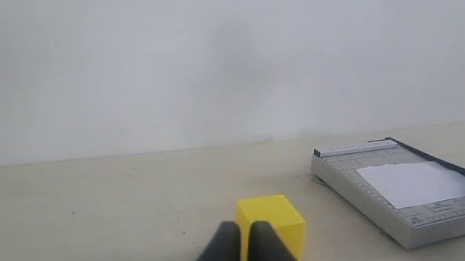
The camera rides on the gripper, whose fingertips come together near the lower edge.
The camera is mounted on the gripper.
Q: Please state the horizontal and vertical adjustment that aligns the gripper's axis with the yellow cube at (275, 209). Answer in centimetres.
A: right 3.9, then down 13.1
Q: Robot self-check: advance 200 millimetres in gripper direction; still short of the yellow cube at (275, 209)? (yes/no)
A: Yes
